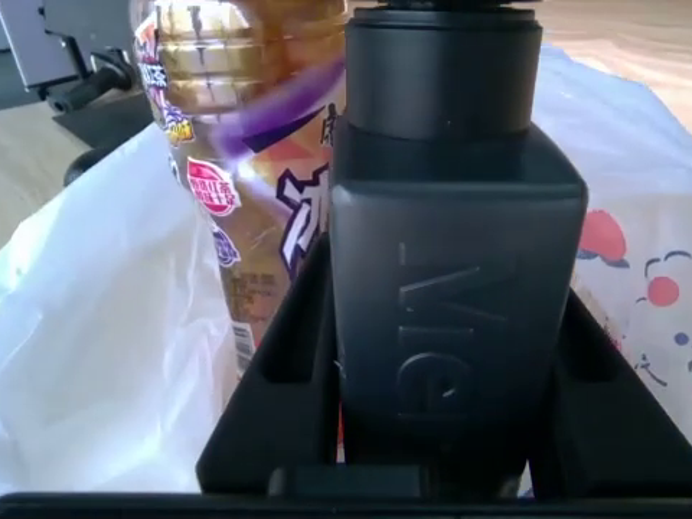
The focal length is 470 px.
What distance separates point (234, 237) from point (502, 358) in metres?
0.096

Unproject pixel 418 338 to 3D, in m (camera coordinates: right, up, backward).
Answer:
(0.011, -0.012, -0.072)

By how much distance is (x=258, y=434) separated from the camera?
2.79 inches

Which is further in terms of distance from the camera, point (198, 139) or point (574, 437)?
point (198, 139)

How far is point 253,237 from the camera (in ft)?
0.471

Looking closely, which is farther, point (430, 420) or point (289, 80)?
point (289, 80)

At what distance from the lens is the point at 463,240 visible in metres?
0.063

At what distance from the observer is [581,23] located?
402mm

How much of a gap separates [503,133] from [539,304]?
2.7cm

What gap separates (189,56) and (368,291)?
0.274 ft

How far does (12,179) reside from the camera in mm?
558

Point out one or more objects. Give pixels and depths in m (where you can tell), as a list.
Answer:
- dark bottle [450, 332]: 0.071 m
- white bag [59, 332]

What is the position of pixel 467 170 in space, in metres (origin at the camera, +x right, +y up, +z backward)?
(0.017, 0.012, -0.063)

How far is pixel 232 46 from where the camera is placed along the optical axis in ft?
0.381

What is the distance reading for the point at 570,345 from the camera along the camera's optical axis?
8.8cm

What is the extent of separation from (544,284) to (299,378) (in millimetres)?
45

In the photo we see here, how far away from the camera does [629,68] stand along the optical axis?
39.4 centimetres

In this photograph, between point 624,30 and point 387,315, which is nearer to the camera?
point 387,315
